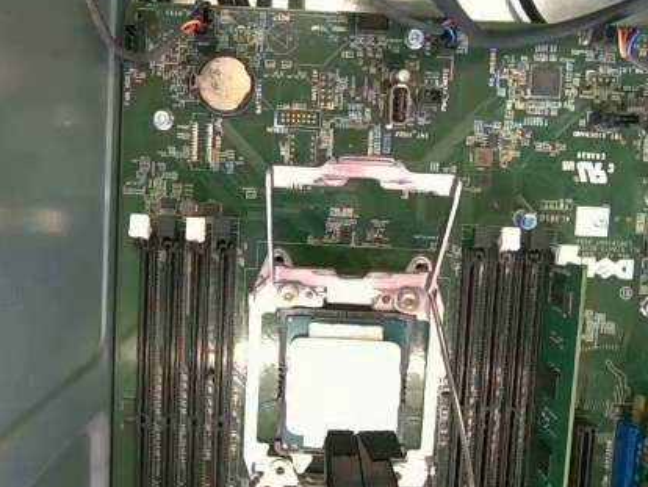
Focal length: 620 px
Q: What's the camera depth reading for the board seen at [342, 102] in m? Just the number.
A: 0.241
Q: Estimate, in the real 3D scene, the distance from the socket seen at [266, 375] to the board seen at [342, 102]. I need it in m. Just the number.
A: 0.112
Q: How far from the camera would you say the socket seen at [266, 375] is in m? Just the number.
A: 0.249
Q: Could you tell me how far apart the surface at [418, 133] and the surface at [266, 456] really are in m? Just the number.
A: 0.142
Q: What is the depth value of the surface at [486, 451] in m? Just the number.
A: 0.254
Q: need distance the surface at [486, 451] to the surface at [356, 360]
I need it in m. Just the number.
A: 0.067
